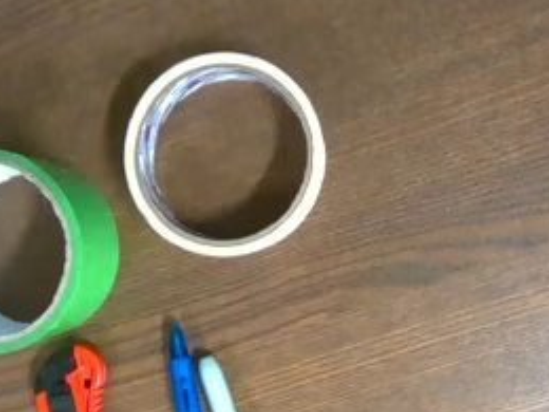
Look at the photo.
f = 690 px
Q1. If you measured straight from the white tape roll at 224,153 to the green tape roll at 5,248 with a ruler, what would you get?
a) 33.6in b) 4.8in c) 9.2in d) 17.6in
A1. b)

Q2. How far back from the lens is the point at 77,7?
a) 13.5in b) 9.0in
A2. a)

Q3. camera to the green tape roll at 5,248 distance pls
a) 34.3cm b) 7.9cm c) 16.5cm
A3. a)

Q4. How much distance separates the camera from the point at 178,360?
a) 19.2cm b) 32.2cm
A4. b)

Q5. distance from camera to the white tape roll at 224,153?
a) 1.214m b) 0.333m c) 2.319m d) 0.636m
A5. b)

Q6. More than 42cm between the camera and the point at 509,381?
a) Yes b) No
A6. b)

